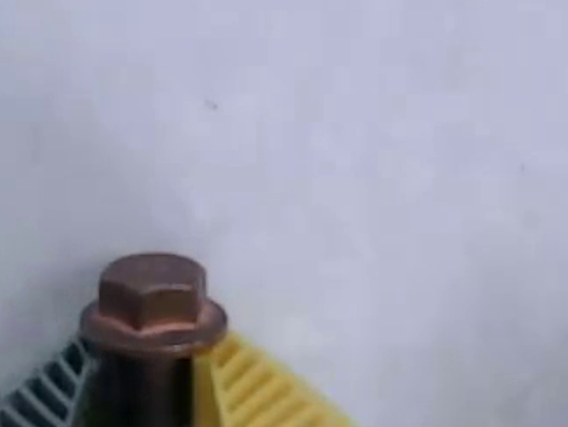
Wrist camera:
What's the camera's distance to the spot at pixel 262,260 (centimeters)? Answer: Somewhere near 14.0 centimeters.
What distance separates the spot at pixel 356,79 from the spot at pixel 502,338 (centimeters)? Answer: About 5.3 centimeters apart.
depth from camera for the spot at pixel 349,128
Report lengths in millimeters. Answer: 142 millimeters.
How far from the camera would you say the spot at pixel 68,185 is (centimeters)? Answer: Depth: 13.4 centimeters.
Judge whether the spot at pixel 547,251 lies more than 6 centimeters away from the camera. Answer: Yes
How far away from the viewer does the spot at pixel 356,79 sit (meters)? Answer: That's 0.142 meters.
